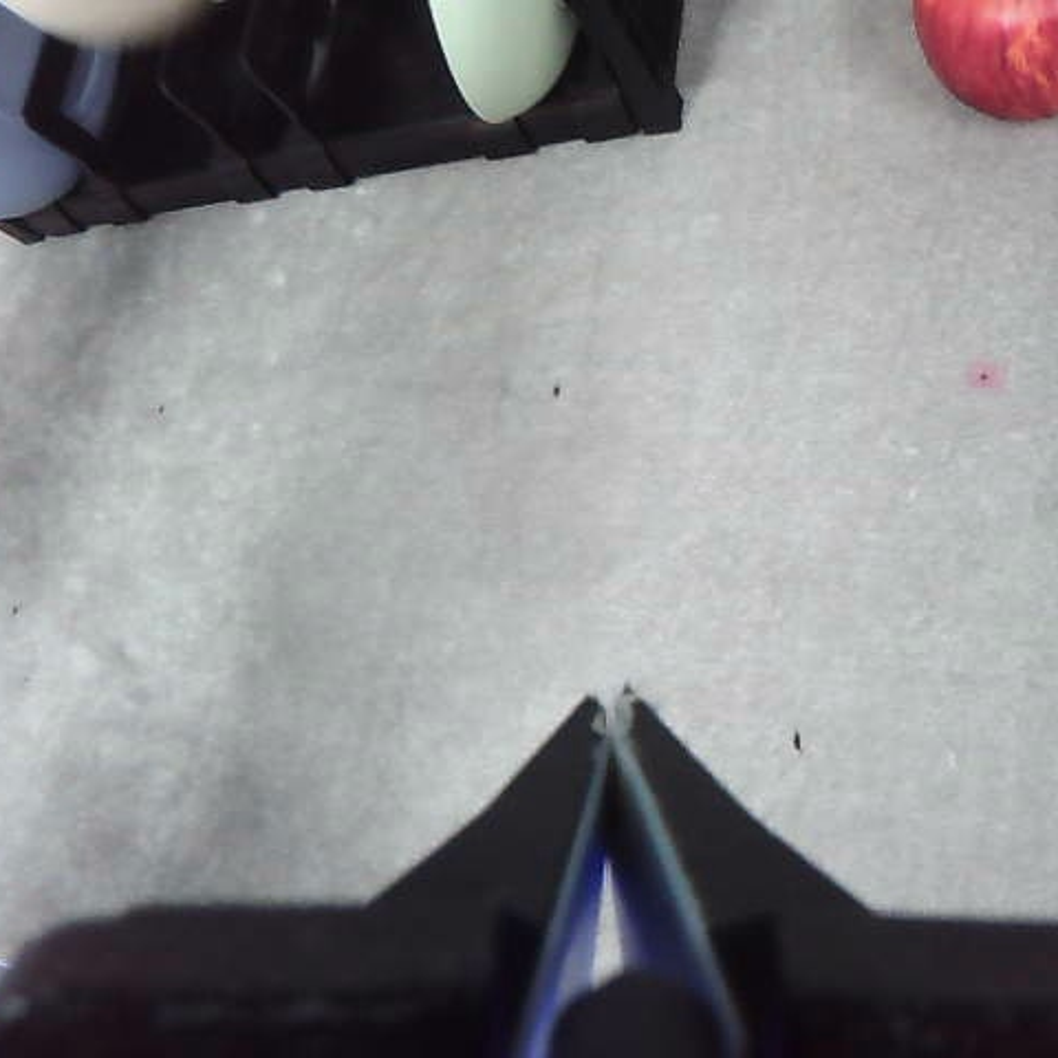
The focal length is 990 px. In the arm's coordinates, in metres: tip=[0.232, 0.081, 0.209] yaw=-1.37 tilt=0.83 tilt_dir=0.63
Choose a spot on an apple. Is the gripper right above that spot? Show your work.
Apple: pixel (1019, 60)
Spot straight below the gripper: (881, 826)
Offset right in the image ≈ 0.068 m
Offset up in the image ≈ 0.217 m
Image right, in the arm's axes = (cos(yaw), sin(yaw)) = (cos(-1.37), sin(-1.37)) = (0.199, -0.980)
Image up, in the arm's axes = (-sin(yaw), cos(yaw)) = (0.980, 0.199)
Move = offset right * image right + offset up * image up = 0.068 * (0.199, -0.980) + 0.217 * (0.980, 0.199) = (0.226, -0.023) m
New position = tip + move = (0.232, 0.081) + (0.226, -0.023) = (0.458, 0.058) m
Length of the move = sqrt(0.226^2 + (-0.023)^2) = 0.227 m
Lined up (within 0.02 m)? 0.227 >= 0.02, so no
